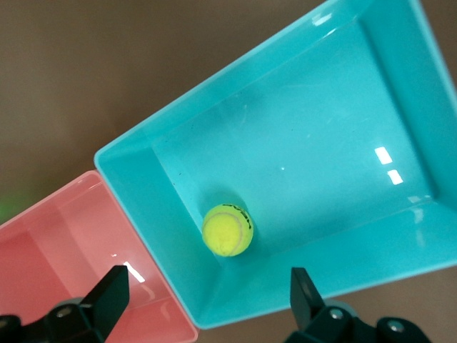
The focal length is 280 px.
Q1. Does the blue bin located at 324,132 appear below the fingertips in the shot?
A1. No.

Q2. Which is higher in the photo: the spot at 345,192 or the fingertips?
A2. The spot at 345,192.

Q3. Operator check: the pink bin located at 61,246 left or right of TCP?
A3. Left.

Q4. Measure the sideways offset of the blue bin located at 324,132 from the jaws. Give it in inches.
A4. Right: 4.8 inches.

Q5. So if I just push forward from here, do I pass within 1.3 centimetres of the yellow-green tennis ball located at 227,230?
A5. No.

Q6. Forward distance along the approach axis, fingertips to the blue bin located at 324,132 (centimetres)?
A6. Approximately 17.0 centimetres.

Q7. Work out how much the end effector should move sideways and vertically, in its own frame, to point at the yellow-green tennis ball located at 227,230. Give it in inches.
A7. Right: 0.4 inches, then down: 1.1 inches.

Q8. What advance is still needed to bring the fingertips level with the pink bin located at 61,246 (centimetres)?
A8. Approximately 31.6 centimetres.

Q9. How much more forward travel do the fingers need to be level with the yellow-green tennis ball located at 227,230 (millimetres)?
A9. Approximately 164 millimetres.

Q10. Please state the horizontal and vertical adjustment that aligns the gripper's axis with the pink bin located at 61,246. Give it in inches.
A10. Left: 11.3 inches, then down: 4.3 inches.

